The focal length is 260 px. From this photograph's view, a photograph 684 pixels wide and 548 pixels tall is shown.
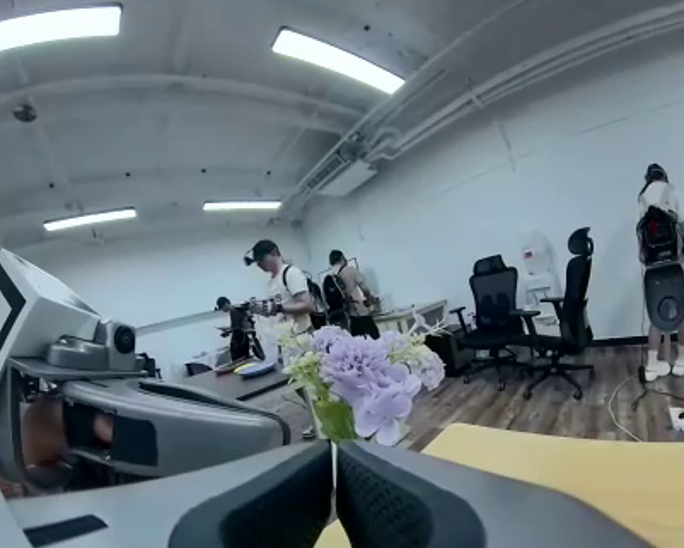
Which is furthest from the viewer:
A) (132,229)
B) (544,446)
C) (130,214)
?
(132,229)

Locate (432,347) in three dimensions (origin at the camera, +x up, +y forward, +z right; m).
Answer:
(-0.859, 2.926, 1.092)

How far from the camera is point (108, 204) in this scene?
343.4 cm

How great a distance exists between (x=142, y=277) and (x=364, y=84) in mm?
4954

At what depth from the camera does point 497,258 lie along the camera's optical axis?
8.687ft

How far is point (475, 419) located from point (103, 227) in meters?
6.168

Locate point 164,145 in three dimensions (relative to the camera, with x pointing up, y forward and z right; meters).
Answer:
(1.850, 3.038, -2.410)

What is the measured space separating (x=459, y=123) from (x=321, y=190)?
2462 millimetres

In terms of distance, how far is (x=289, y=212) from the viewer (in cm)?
586.0

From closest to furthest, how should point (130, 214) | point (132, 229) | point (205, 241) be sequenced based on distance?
point (130, 214) → point (132, 229) → point (205, 241)

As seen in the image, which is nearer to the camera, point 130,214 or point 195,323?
point 130,214

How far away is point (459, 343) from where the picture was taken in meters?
2.572

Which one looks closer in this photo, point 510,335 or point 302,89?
point 510,335

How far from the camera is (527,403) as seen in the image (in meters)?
1.710

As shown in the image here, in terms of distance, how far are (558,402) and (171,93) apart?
4.758m

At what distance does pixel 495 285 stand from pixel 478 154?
6.043ft

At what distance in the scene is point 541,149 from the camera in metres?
2.588

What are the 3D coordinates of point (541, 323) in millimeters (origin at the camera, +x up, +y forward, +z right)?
(-374, 1892, 1720)

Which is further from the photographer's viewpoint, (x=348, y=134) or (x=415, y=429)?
(x=348, y=134)

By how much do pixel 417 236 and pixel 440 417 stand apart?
9.286ft

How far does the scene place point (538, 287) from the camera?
100.71 inches

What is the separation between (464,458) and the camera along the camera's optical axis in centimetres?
43.9

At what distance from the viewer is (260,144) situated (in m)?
3.807
